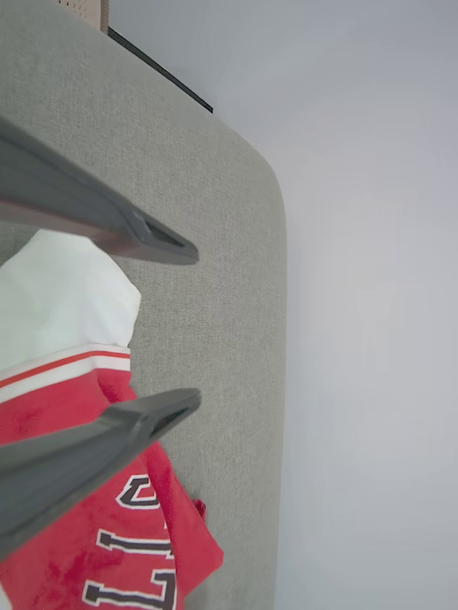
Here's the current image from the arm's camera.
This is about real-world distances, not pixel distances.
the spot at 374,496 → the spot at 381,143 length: 57.3 centimeters
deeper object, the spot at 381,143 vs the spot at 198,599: The spot at 381,143
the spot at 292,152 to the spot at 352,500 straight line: 64.9 centimeters
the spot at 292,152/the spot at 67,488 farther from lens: The spot at 292,152
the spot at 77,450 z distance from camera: 6.6 centimeters
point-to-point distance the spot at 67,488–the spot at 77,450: 0.8 centimeters
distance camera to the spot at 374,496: 46.5 centimeters
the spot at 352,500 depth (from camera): 48.6 centimeters
